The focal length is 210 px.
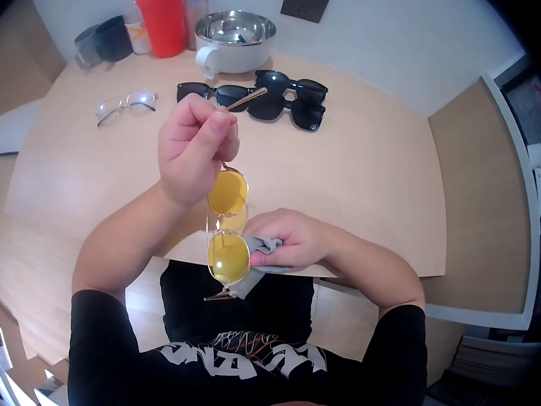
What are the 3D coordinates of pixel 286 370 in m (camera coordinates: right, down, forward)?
(0.028, 0.221, 0.212)

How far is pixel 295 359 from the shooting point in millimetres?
226

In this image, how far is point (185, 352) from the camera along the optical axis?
22.4cm

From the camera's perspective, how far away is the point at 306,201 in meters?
0.34

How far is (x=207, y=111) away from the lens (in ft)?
0.50

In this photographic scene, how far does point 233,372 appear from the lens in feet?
0.68

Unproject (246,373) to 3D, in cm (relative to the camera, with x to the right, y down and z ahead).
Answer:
(-2.5, 22.5, 20.6)

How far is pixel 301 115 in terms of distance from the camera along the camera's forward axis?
0.36 metres

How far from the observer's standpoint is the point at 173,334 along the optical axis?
0.43 m

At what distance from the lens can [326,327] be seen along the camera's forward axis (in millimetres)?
1000

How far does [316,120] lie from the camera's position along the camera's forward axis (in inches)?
14.51

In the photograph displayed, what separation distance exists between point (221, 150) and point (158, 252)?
17.5 cm

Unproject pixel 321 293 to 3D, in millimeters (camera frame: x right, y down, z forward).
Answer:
(302, 512, 1093)
